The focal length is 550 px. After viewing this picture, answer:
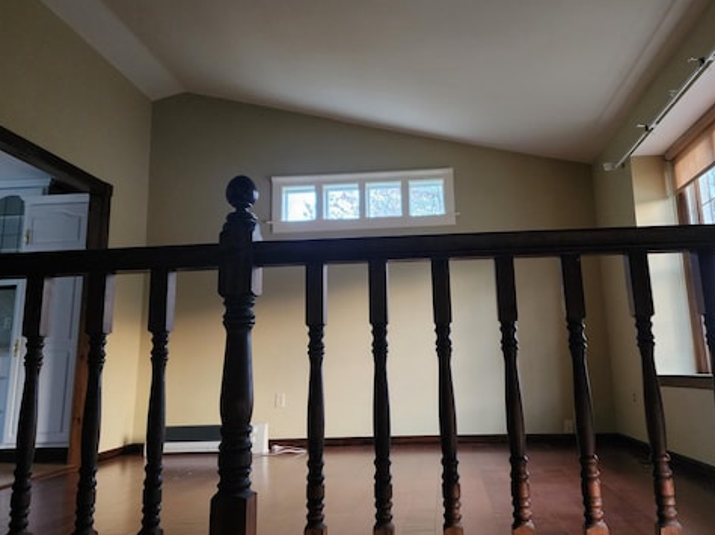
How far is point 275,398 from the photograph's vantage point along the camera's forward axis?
4680 millimetres

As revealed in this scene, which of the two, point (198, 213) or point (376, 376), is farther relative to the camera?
point (198, 213)

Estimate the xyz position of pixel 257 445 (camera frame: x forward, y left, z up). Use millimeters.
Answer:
(4421, 776, -1396)

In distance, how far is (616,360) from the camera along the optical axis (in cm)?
429

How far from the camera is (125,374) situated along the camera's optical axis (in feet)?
15.2

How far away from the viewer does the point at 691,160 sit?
3.30 m

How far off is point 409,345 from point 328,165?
1.77 meters

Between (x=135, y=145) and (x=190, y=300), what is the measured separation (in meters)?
1.46

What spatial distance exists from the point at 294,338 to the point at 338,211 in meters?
1.18

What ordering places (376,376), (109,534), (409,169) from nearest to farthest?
(376,376), (109,534), (409,169)

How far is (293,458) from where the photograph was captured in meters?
4.09

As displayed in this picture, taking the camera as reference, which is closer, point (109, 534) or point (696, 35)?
point (109, 534)

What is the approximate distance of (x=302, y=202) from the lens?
4.97m

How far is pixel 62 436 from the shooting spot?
4.12m

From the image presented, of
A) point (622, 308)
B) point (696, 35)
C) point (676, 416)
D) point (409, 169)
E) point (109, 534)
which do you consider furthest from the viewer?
point (409, 169)

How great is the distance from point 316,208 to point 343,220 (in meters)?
0.28

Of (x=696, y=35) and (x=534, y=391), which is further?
(x=534, y=391)

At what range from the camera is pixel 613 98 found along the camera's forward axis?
352cm

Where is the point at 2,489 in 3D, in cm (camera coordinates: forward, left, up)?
(336, 203, -127)

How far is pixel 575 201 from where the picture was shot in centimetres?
461

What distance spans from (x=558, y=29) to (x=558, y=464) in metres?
2.59

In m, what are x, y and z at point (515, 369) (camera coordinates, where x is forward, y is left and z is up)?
(0.95, -0.28, -0.18)

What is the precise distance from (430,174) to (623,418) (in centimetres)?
255
